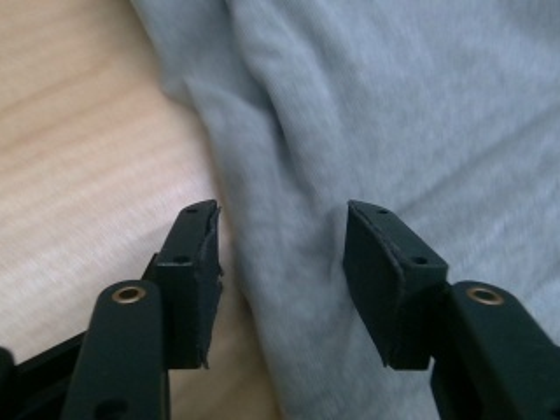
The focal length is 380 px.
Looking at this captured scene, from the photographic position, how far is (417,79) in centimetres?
14.6

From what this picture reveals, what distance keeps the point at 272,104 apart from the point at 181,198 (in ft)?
0.139

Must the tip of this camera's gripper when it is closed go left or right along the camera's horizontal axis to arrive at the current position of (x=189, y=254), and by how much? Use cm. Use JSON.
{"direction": "left", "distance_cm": 1.7}

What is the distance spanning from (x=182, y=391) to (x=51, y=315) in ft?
0.135

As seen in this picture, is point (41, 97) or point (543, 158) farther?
point (543, 158)

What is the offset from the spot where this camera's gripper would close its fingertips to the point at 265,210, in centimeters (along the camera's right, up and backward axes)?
(-0.3, 0.7, 1.1)

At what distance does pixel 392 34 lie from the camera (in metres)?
0.152

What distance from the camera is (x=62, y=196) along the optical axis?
0.112 m

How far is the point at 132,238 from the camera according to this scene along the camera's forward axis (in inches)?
4.37

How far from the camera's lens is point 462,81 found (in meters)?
0.157

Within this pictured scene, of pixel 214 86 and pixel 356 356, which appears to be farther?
pixel 214 86

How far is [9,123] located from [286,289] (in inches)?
4.18

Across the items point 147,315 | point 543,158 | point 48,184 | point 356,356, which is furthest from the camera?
point 543,158

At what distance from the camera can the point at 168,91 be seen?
12.9 cm

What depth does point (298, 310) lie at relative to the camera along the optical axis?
0.308 feet

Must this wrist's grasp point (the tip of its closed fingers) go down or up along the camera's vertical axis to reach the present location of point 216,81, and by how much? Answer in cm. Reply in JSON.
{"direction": "up", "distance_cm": 5.1}

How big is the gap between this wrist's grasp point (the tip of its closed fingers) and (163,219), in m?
0.036

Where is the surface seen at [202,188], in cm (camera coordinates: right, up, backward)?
(-2.4, 0.7, -11.5)

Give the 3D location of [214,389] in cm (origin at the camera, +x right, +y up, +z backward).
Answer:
(-1.8, -4.8, -10.0)

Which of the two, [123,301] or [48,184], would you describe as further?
[48,184]

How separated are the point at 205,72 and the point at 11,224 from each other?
7.8 cm

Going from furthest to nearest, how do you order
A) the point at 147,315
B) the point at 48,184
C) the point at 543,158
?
the point at 543,158 > the point at 48,184 > the point at 147,315

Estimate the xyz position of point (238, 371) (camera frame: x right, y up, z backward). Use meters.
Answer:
(-0.011, -0.044, -0.103)

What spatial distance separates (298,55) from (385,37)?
4.3cm

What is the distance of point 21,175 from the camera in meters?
0.112

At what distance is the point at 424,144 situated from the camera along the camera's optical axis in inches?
5.27

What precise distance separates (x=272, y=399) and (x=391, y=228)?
49 mm
